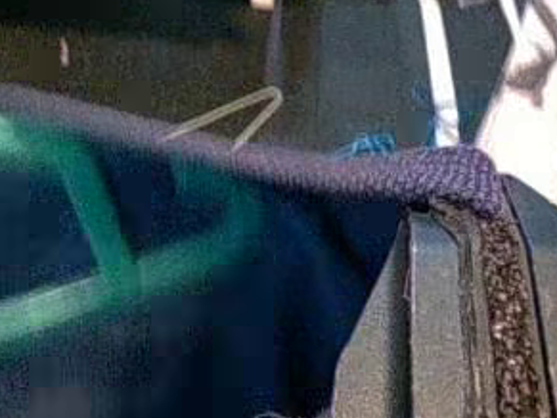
[request] For my depth test, please say which of the spot at pixel (542, 374) and the spot at pixel (496, 116) is the farther object.
[reply] The spot at pixel (496, 116)
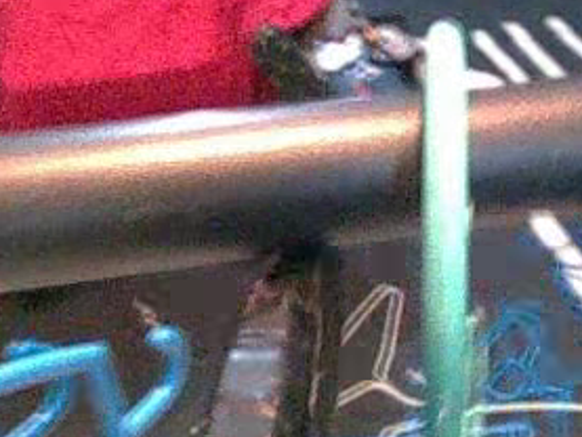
[request] For my depth test, please say which of the spot at pixel (557, 372) and the spot at pixel (295, 324) is the farther object.
[reply] The spot at pixel (557, 372)
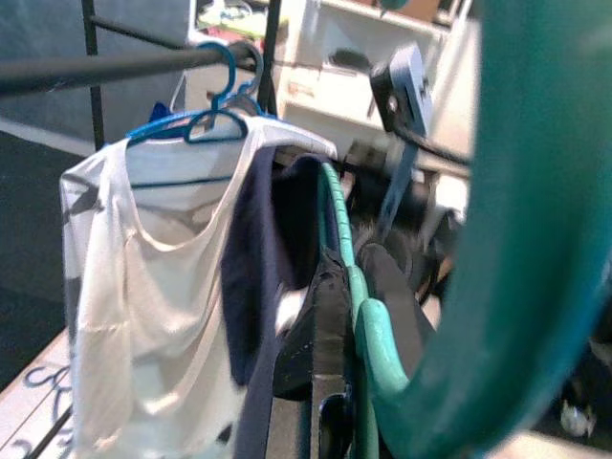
[request] For my depth test, please say which of the spot at pixel (433, 403) and the spot at pixel (168, 177) is the farther object.
[reply] The spot at pixel (168, 177)
